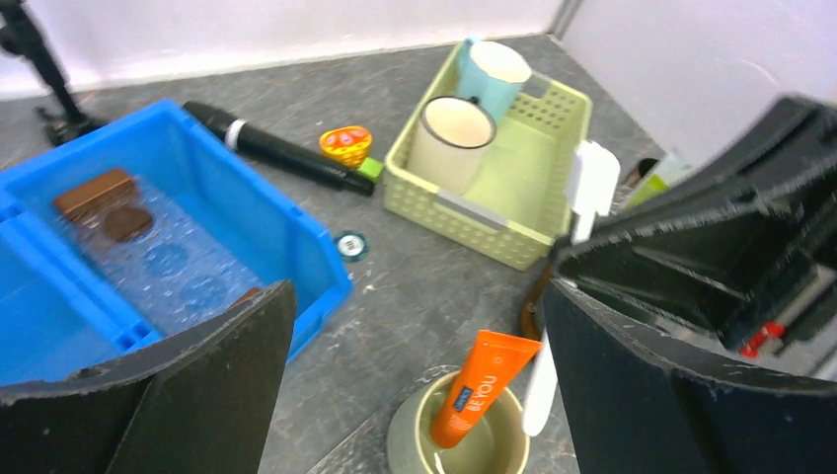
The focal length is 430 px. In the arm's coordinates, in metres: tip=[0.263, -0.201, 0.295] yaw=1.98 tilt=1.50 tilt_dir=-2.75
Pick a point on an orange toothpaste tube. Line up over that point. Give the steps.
Orange toothpaste tube: at (500, 355)
Where the gripper would land: (347, 442)
Gap right in the picture ≈ 0.089 m
Gap up in the picture ≈ 0.033 m
Picture right, in the arm's axes = (cos(yaw), sin(yaw)) = (cos(1.98), sin(1.98)) = (-0.398, 0.917)
Picture up, in the arm's axes = (-sin(yaw), cos(yaw)) = (-0.917, -0.398)
Move = gap right × picture right + gap up × picture up = 0.089 × (-0.398, 0.917) + 0.033 × (-0.917, -0.398) = (-0.066, 0.068) m
New position = tip + move = (0.263, -0.201) + (-0.066, 0.068) = (0.197, -0.133) m
Length of the move = √((-0.066)² + 0.068²) = 0.095 m
Lined up before the move (within 0.02 m)? 0.095 ≥ 0.02, so no
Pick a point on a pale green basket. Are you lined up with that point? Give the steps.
Pale green basket: at (500, 234)
Where the gripper would land: (347, 442)
Gap right in the picture ≈ 0.141 m
Gap up in the picture ≈ 0.205 m
Picture right, in the arm's axes = (cos(yaw), sin(yaw)) = (cos(1.98), sin(1.98)) = (-0.398, 0.917)
Picture up, in the arm's axes = (-sin(yaw), cos(yaw)) = (-0.917, -0.398)
Move = gap right × picture right + gap up × picture up = 0.141 × (-0.398, 0.917) + 0.205 × (-0.917, -0.398) = (-0.244, 0.048) m
New position = tip + move = (0.263, -0.201) + (-0.244, 0.048) = (0.019, -0.153) m
Length of the move = √((-0.244)² + 0.048²) = 0.249 m
Lined up (within 0.02 m)? 0.249 ≥ 0.02, so no
